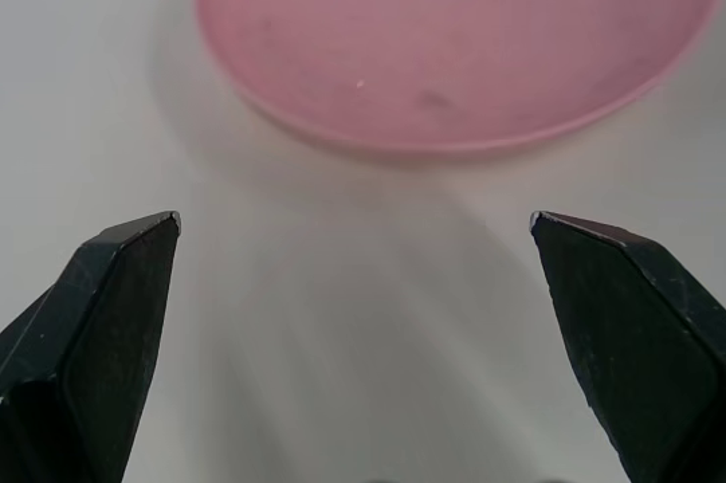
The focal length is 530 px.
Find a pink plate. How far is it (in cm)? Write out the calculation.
Location: (462, 4)
Edges: (199, 19), (707, 19)
Span in the image = 707 - 199 = 508 px
Actual span ≈ 18.7 cm
Depth = focal length · actual span / span in the image = 530 · 18.7 / 508 = 19.5 cm
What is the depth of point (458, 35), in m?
0.204
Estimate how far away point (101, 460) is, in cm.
6.7
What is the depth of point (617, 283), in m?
0.076
